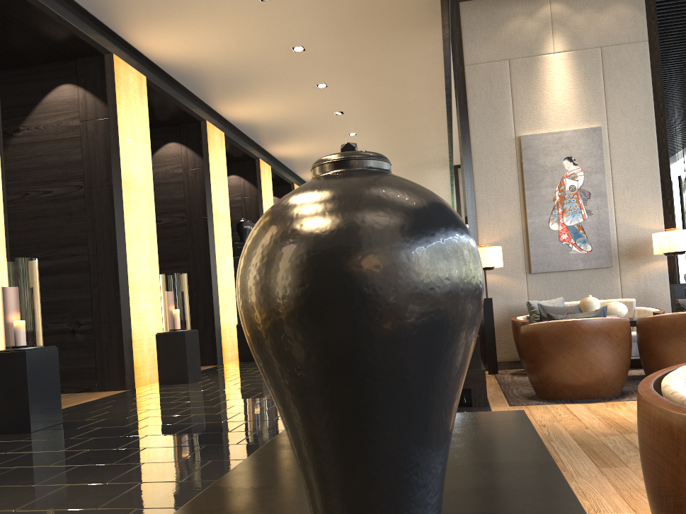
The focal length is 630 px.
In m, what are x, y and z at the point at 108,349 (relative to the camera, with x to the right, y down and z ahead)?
(-2.86, 1.13, 7.61)

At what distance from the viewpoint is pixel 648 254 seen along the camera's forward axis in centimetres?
658

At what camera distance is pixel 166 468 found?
3344 millimetres

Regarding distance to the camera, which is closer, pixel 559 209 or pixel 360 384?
pixel 360 384

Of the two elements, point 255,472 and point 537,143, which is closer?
point 255,472

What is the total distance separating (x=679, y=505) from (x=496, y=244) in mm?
5784

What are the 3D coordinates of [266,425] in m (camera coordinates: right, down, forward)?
(-0.55, 1.21, 4.43)

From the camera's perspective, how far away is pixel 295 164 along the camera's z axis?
15.5 metres

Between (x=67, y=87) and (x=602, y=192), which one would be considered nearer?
(x=602, y=192)

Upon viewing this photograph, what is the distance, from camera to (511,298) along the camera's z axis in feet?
22.3

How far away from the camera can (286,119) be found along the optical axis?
11.9 m

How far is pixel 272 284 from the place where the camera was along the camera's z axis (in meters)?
0.68

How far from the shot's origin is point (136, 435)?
174 inches

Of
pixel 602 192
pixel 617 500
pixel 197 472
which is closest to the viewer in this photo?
pixel 617 500

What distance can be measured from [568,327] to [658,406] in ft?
10.7

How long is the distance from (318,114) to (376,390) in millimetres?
11409

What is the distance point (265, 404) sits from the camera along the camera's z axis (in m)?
5.44

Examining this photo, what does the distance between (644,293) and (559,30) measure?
117 inches

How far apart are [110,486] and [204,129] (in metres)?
8.50

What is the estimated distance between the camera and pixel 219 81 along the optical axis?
9.75 metres

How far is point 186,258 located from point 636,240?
7033mm

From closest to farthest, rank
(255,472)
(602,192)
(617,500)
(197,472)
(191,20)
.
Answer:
(255,472) → (617,500) → (197,472) → (602,192) → (191,20)

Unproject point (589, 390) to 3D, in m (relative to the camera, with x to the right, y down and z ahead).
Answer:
(1.78, 0.97, 4.47)
